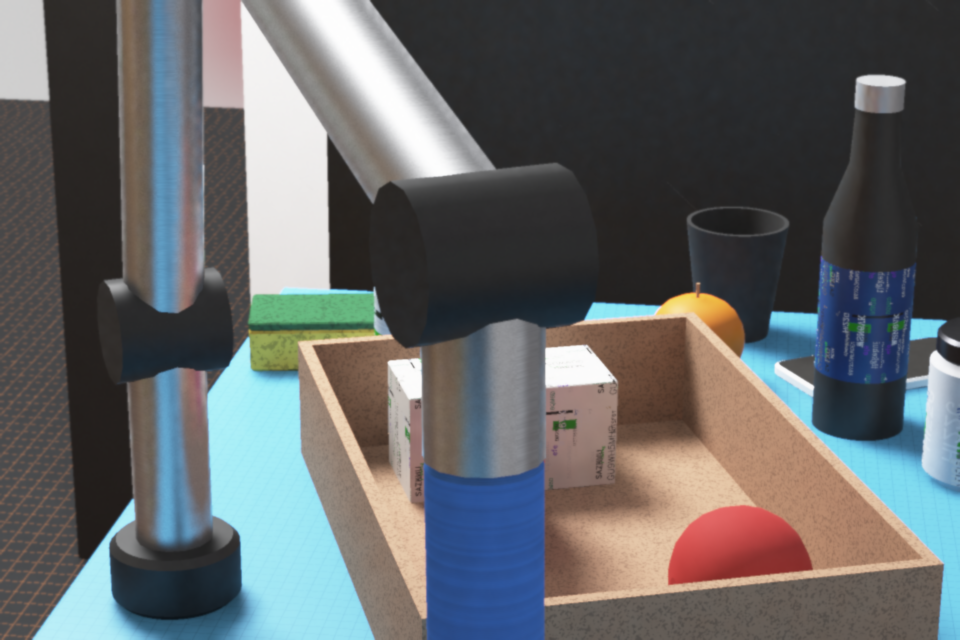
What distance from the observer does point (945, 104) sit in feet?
5.772

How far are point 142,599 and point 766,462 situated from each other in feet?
1.224

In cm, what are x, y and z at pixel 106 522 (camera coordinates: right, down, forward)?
(-57.4, 31.1, 325.9)

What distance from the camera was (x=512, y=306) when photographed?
0.675 meters

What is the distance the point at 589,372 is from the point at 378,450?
15.2 cm

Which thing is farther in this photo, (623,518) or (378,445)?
(378,445)

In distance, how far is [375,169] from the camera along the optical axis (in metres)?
0.719

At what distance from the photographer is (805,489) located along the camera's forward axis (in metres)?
1.187

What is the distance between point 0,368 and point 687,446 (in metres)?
2.913

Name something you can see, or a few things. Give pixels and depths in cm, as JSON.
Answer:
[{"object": "cup", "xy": [739, 261], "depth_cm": 151.3}, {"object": "bottle", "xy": [867, 278], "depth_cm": 133.5}]

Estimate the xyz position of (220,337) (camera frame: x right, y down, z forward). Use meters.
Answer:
(-0.134, 0.009, 1.096)

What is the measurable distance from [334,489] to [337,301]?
0.320 m

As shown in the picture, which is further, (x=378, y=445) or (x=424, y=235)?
(x=378, y=445)

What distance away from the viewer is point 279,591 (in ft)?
3.826

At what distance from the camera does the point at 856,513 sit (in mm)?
1117

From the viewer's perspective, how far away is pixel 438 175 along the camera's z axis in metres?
0.695

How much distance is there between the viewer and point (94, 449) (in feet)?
10.564

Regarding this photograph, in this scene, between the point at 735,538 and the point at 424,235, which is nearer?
the point at 424,235
